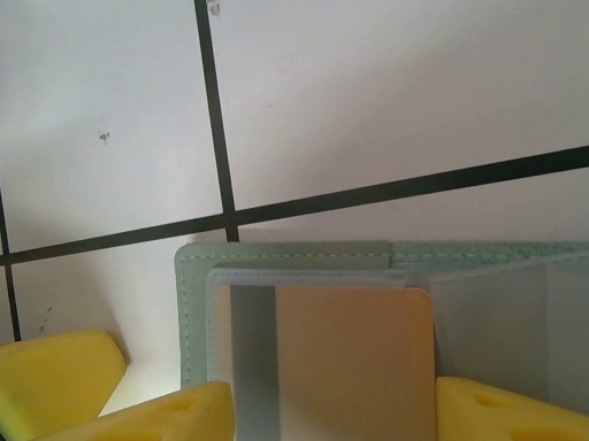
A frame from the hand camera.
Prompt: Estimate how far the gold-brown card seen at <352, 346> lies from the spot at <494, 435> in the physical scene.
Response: 0.038 m

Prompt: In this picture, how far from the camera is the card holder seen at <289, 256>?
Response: 0.112 m

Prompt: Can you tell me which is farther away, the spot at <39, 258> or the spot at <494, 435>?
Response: the spot at <39, 258>

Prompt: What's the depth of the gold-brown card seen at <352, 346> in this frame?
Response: 0.098 m

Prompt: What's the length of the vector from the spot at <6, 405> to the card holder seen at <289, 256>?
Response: 0.074 m

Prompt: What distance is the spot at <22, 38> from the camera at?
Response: 0.160 m

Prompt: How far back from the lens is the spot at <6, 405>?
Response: 0.107 m

